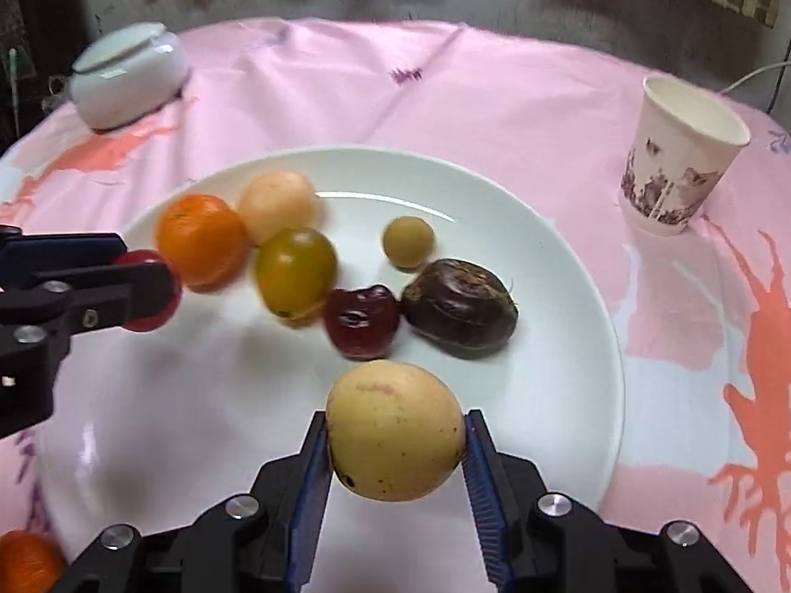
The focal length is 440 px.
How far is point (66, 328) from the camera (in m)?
0.083
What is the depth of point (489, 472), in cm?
8.9
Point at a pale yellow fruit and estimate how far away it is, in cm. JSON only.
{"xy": [394, 430], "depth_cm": 9.8}
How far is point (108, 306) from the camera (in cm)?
10.1
